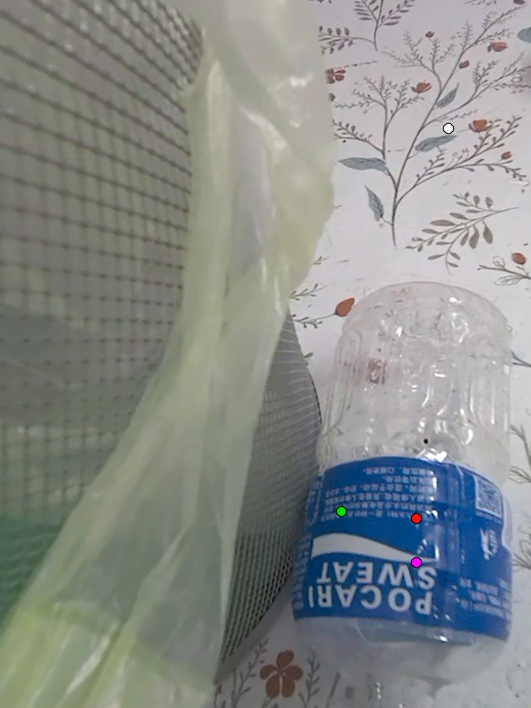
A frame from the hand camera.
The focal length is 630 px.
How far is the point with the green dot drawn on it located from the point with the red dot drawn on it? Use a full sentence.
The Euclidean distance from the point with the green dot drawn on it to the point with the red dot drawn on it measures 0.8in.
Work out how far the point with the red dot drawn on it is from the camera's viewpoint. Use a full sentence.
From the lens, the point with the red dot drawn on it is about 7.0in away.
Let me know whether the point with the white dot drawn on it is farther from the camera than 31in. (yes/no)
no
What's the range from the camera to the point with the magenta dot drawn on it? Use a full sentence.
The picture puts the point with the magenta dot drawn on it at a depth of 6.8in.
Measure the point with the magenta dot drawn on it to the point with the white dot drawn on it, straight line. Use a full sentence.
A string stretched from the point with the magenta dot drawn on it to the point with the white dot drawn on it would measure 10.3in.
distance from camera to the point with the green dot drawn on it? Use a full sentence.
Measured from the camera, the point with the green dot drawn on it is 7.3in away.
